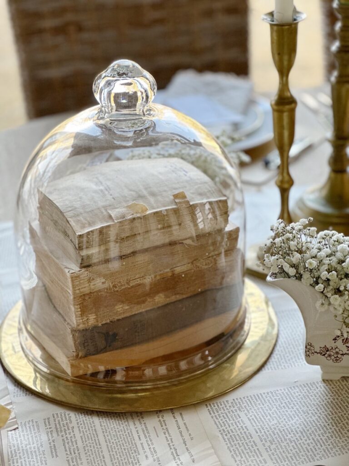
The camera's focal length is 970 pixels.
Question: Figure out whether the second brass candlestick @ column 280, row 117 or the silver knife @ column 293, row 153 is nearer the camera.
Answer: Pretty sure it's the second brass candlestick.

Question: What's the distance from my viewpoint to the glass cloche @ column 130, row 241?
Answer: Its depth is about 1.02 meters.

Question: Any idea how wide the glass cloche @ column 130, row 241 is?
Answer: I'd estimate 0.24 meters.

Question: How far does the camera sit from the white cloth napkin @ column 208, row 96?
Answer: It's roughly 1.56 meters from the lens.

